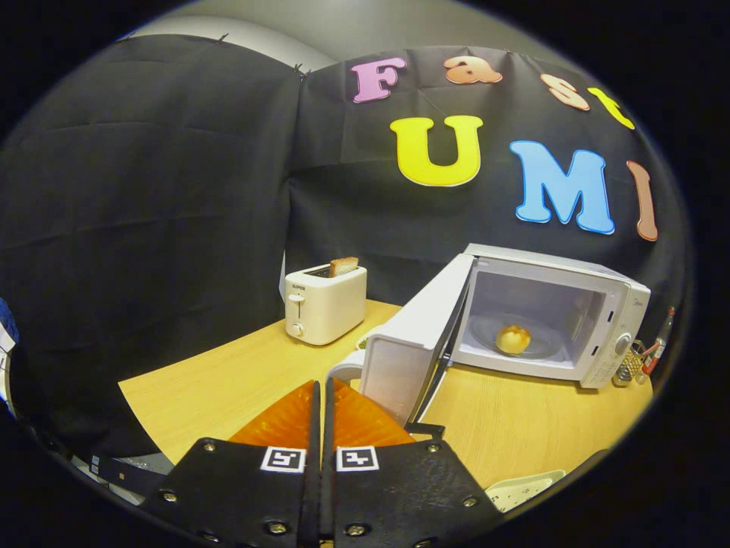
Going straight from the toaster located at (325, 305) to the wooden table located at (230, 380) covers 0.240 m.
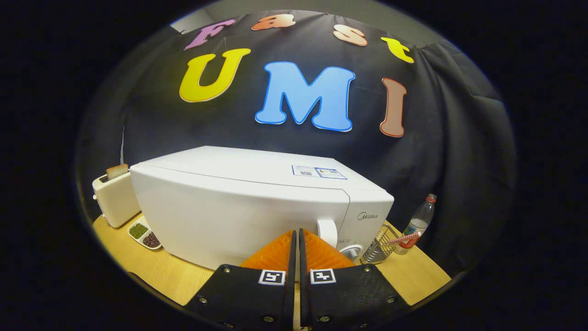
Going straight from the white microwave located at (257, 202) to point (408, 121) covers 0.679 m.
